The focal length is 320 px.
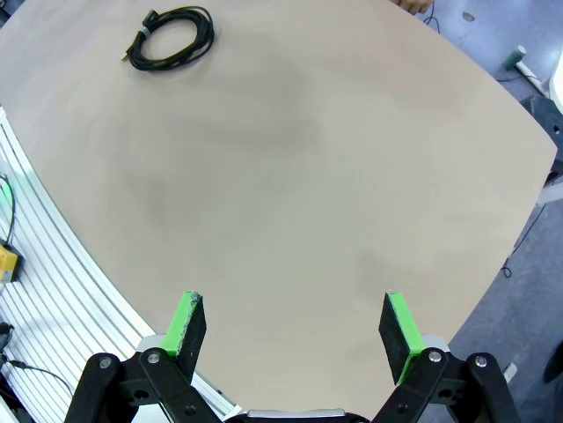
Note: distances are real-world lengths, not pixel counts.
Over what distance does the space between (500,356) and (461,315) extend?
1.21m

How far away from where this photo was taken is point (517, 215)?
0.36 meters

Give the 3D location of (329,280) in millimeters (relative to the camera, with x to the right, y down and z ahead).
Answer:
(54, 72, 363)

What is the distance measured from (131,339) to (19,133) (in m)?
0.45

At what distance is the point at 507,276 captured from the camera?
1.17 m

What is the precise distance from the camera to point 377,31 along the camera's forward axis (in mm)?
403

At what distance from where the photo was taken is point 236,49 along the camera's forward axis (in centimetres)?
41.1

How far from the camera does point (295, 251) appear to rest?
37.0 centimetres

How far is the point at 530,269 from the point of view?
1163 millimetres

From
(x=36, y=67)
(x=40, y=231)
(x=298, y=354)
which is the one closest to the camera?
(x=298, y=354)

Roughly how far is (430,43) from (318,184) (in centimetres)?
29.2

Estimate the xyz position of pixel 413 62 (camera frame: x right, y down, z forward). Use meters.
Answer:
(0.189, -0.227, 0.393)

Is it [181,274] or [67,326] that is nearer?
[181,274]

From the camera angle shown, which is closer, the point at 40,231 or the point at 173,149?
the point at 173,149

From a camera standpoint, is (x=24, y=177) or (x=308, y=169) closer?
(x=308, y=169)

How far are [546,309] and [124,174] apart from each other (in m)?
1.77

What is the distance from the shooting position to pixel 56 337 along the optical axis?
0.52m

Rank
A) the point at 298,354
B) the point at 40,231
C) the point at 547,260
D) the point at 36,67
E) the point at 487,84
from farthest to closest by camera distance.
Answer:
the point at 547,260
the point at 40,231
the point at 36,67
the point at 487,84
the point at 298,354

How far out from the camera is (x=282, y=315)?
361mm

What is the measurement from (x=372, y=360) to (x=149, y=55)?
0.54 m

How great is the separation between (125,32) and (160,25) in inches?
2.82

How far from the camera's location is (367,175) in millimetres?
376

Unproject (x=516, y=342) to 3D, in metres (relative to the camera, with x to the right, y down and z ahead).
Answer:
(1.105, 0.583, 1.124)
